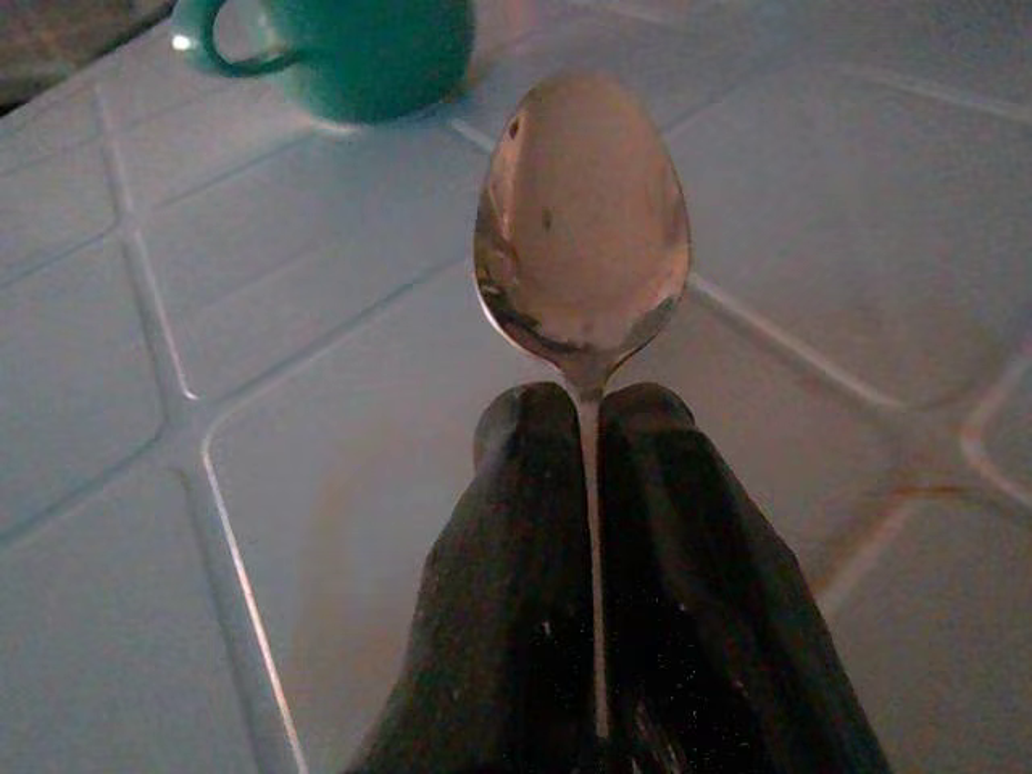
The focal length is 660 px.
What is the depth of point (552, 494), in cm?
7.1
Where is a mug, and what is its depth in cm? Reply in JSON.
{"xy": [363, 54], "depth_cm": 20.6}
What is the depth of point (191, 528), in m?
0.12
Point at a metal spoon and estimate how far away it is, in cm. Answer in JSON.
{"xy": [584, 226], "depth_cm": 11.7}
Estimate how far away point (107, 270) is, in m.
0.19
